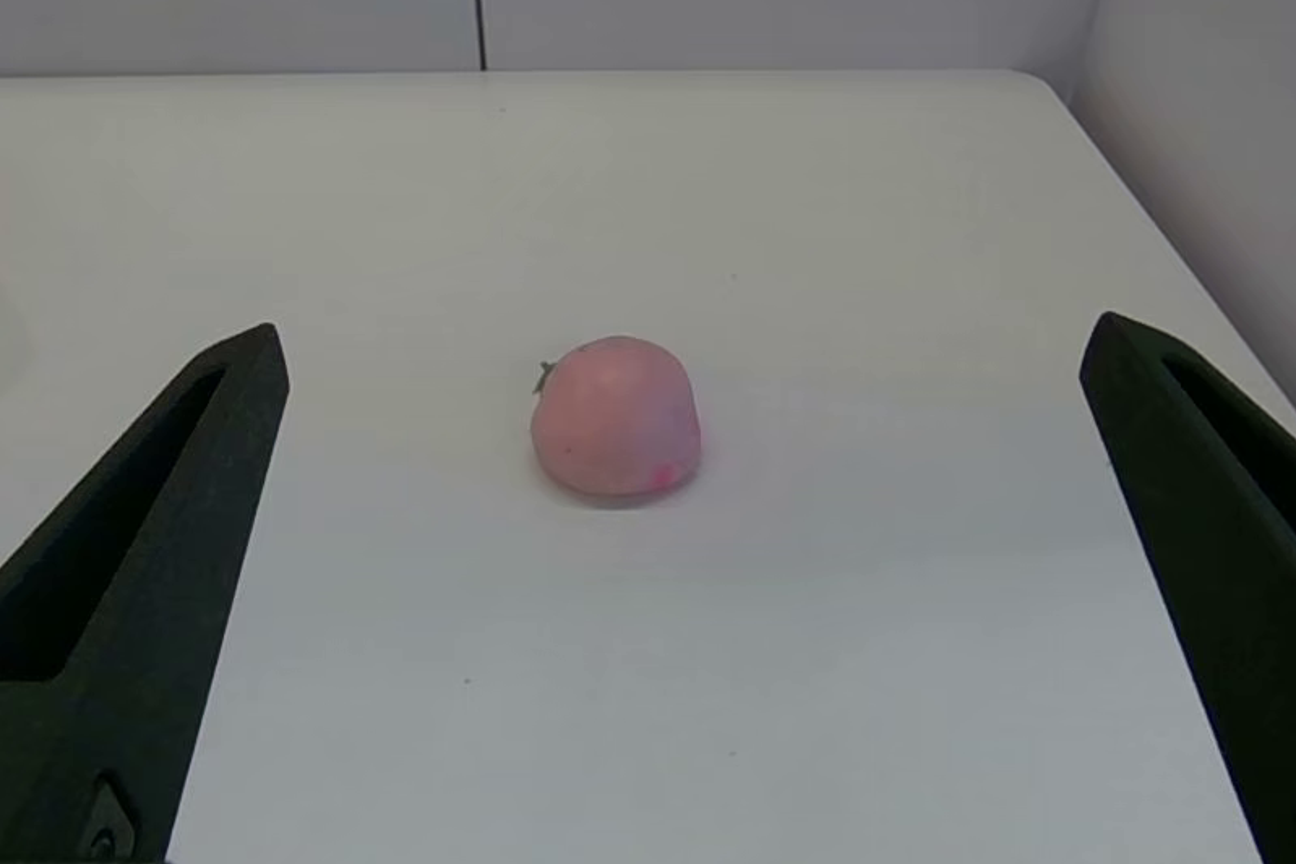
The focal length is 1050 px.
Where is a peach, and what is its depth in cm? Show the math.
Position in the image: (617, 412)
Opposite edges: (532, 416), (696, 416)
Size in the image = 696 - 532 = 164 px
Real size ≈ 5.6 cm
Depth = focal length × real size / size in the image = 1050 × 5.6 / 164 = 35.9 cm
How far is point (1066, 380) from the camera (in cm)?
41.3
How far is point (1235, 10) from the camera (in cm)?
51.2
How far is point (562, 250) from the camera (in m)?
0.500
